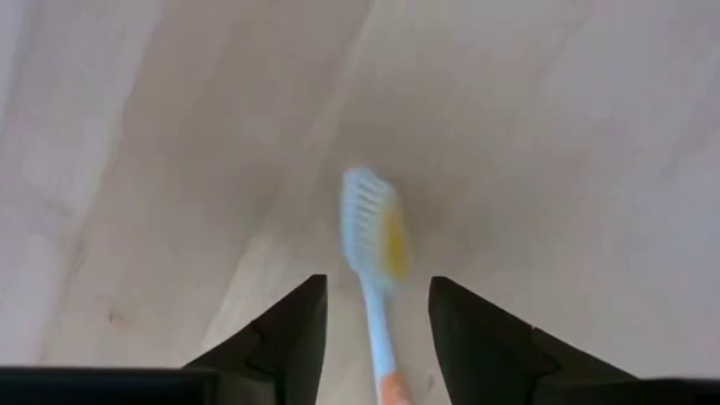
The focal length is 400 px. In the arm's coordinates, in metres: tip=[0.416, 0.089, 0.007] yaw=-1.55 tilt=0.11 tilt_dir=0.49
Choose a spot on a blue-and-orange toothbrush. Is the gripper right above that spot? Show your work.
Blue-and-orange toothbrush: at (377, 293)
Where the gripper would land: (376, 278)
Gap right in the image: about 0.001 m
Gap up in the image: about -0.005 m
Image right, in the arm's axes = (cos(yaw), sin(yaw)) = (cos(-1.55), sin(-1.55)) = (0.021, -1.000)
Image up, in the arm's axes = (-sin(yaw), cos(yaw)) = (1.000, 0.021)
Move = gap right * image right + gap up * image up = 0.001 * (0.021, -1.000) + (-0.005) * (1.000, 0.021) = (-0.005, -0.001) m
Target = tip + move = (0.416, 0.089) + (-0.005, -0.001) = (0.411, 0.088) m
Length of the move = sqrt((-0.005)^2 + (-0.001)^2) = 0.005 m
Lined up (within 0.02 m)? 0.005 < 0.02, so yes
